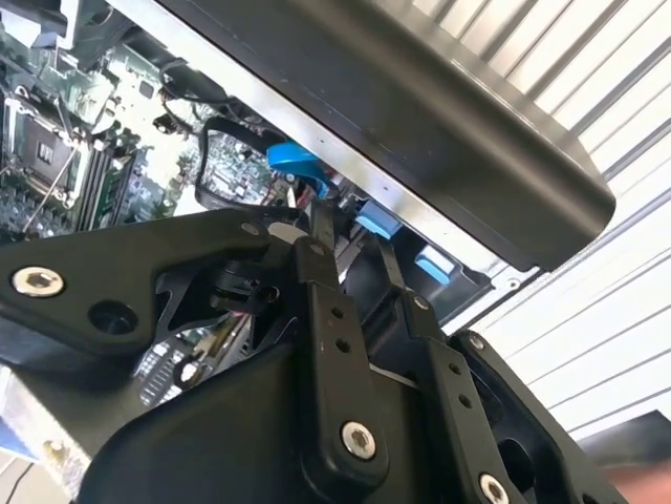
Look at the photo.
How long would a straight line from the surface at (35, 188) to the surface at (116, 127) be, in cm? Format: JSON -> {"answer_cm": 13.9}
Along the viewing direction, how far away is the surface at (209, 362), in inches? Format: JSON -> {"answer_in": 16.4}
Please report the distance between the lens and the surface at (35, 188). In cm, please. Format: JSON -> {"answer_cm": 41.3}
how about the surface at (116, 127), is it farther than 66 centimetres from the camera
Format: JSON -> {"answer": false}
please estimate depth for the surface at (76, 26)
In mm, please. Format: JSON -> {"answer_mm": 158}
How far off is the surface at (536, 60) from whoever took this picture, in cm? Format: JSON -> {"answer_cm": 26.3}
